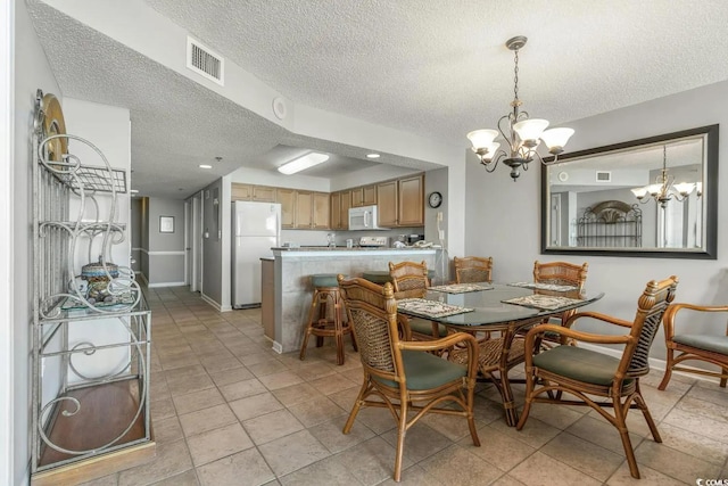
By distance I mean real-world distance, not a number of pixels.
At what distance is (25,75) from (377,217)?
4362 mm

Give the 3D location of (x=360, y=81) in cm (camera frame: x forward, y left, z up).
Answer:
(263, 3, 127)

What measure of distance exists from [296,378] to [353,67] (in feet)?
7.91

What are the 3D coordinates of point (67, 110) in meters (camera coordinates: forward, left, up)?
(2.29, 2.02, 0.90)

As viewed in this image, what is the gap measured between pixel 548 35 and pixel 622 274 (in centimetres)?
233

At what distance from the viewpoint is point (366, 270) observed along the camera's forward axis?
151 inches

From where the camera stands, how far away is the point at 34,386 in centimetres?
143

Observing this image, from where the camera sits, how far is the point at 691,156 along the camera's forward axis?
279 centimetres

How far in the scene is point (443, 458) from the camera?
5.52 ft

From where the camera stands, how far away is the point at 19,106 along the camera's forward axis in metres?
1.32

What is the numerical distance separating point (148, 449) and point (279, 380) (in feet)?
3.46

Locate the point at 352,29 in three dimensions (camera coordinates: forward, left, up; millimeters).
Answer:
(1992, 71, 1272)

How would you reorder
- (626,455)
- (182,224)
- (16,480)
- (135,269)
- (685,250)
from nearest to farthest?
(16,480) → (626,455) → (685,250) → (182,224) → (135,269)

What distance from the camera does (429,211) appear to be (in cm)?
457

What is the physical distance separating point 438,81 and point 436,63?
0.92ft

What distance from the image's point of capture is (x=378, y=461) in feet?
5.43

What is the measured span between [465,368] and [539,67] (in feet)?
7.19

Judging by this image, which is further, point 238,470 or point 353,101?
point 353,101

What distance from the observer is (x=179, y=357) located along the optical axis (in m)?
3.14

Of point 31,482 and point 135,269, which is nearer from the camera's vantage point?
point 31,482

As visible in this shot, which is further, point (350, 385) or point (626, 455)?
point (350, 385)

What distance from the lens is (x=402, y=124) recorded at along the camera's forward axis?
364 centimetres

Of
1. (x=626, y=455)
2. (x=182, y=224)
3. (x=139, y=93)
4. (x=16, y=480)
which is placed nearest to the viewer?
(x=16, y=480)
